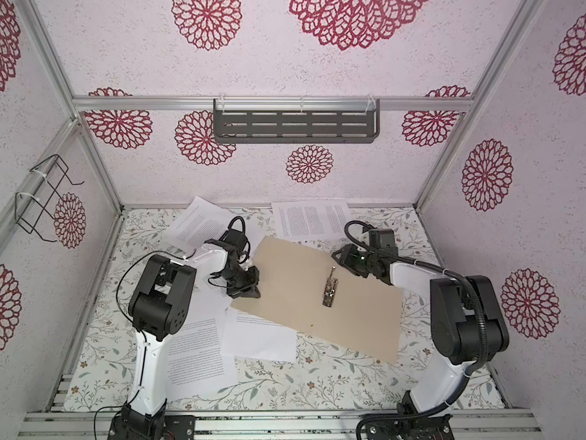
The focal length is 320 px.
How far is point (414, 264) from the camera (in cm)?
67.1
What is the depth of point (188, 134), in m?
1.047
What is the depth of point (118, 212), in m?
1.268
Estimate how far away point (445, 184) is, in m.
1.137
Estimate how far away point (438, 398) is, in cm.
60.5
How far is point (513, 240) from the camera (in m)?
0.837
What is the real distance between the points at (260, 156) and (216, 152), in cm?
15.6
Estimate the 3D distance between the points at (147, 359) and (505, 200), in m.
0.994
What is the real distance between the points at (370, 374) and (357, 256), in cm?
31.4
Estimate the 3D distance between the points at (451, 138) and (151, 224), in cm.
107.4
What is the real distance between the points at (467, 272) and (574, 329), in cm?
34.3
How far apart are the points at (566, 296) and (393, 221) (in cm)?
55.7
